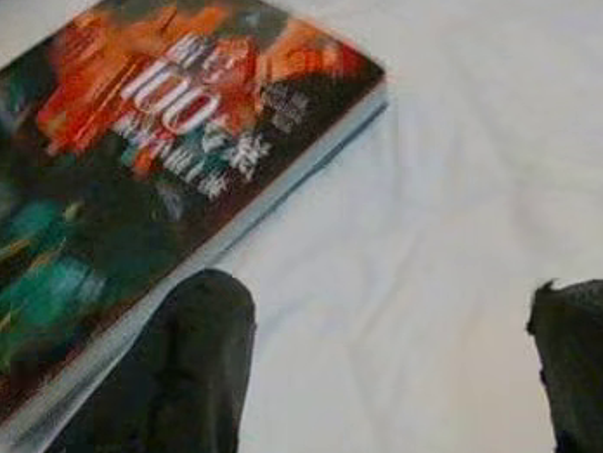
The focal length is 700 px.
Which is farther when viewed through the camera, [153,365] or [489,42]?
[489,42]

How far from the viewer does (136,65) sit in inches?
12.03

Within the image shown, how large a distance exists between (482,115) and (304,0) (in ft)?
0.35

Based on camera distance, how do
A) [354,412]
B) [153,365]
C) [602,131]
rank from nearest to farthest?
[153,365]
[354,412]
[602,131]

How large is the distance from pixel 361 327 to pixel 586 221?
9.4 centimetres

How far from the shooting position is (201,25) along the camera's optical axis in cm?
31.5

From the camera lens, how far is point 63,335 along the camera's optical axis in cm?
23.7

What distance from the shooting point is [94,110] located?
29.3 cm

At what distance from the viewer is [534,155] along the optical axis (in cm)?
27.1

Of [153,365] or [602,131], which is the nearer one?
[153,365]

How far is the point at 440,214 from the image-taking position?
259mm

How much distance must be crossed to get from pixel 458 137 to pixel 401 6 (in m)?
0.08

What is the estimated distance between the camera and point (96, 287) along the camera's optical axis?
0.25 m

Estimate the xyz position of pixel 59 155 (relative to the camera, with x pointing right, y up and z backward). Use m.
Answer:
(-0.096, 0.028, -0.282)

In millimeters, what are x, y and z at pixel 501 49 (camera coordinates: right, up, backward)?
(89, 79, -306)

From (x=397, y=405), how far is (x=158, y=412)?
0.535ft

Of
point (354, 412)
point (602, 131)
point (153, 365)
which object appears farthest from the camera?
point (602, 131)

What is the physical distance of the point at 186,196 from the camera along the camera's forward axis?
264 mm

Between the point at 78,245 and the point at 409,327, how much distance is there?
0.403ft

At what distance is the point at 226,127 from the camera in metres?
0.28

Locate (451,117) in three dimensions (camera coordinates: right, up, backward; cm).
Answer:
(6.2, 4.5, -28.5)

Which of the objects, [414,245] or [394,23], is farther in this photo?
[394,23]

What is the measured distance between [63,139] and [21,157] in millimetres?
17
